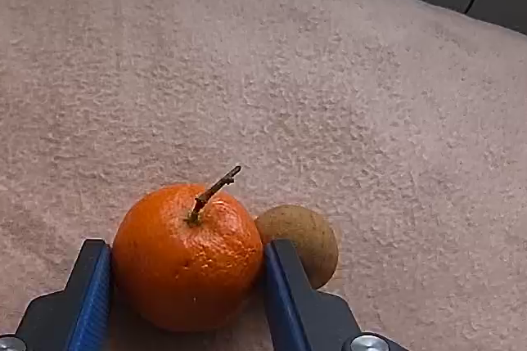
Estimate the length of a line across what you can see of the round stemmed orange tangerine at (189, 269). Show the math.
Actual size ≈ 3.6 cm
Endpoints: (179, 184), (198, 332)
Apparent size = √((198 - 179)² + (332 - 184)²) = 149 px
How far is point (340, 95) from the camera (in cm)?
19.3
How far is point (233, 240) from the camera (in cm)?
11.1
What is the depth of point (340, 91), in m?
0.194
